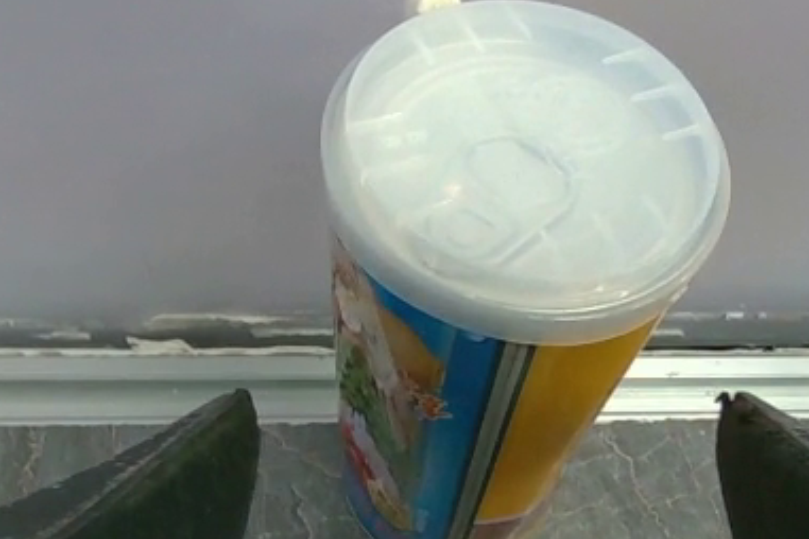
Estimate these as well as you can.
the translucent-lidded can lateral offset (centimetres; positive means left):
-0.7
